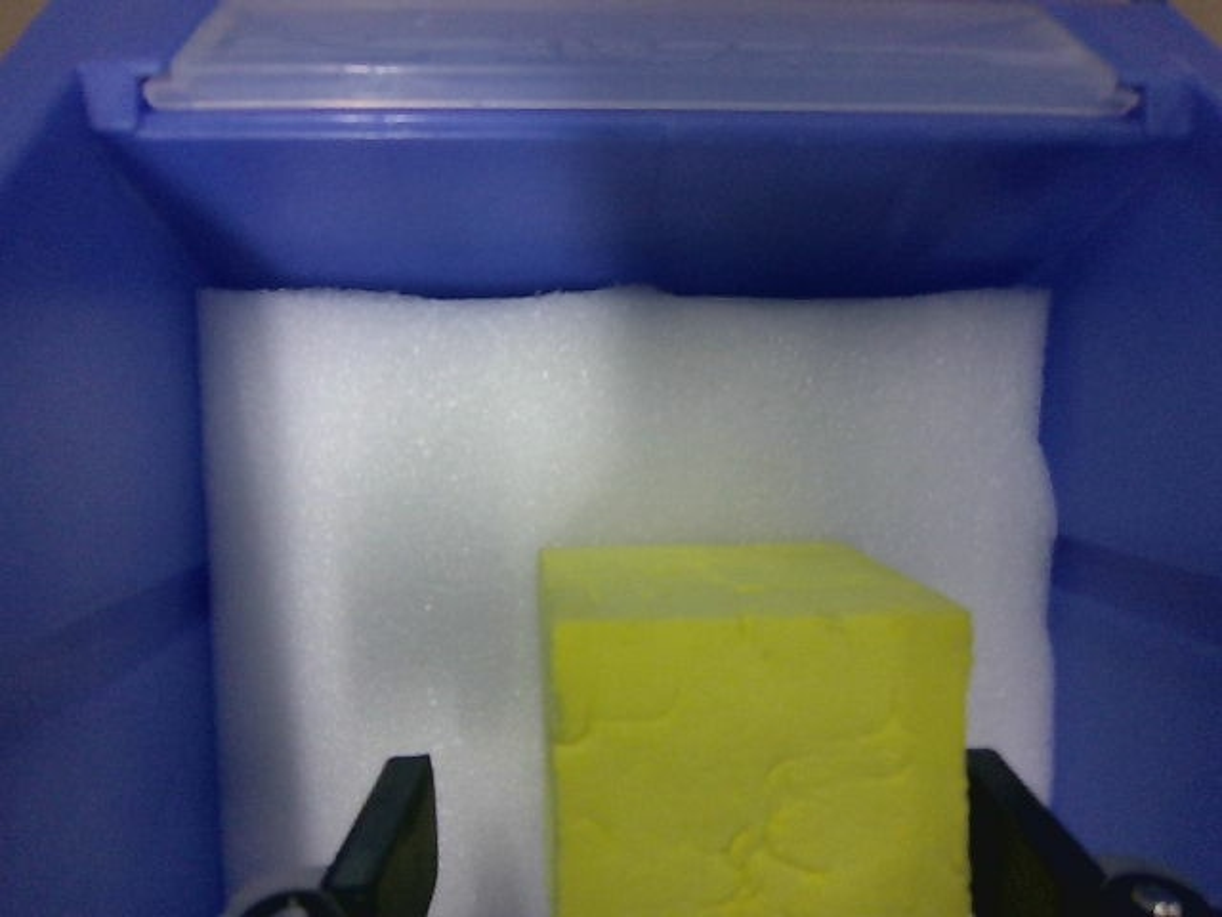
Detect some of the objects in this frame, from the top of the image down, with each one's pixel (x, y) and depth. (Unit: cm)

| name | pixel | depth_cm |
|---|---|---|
| blue plastic bin | [115, 209] | 14.0 |
| white foam sheet | [388, 476] | 17.4 |

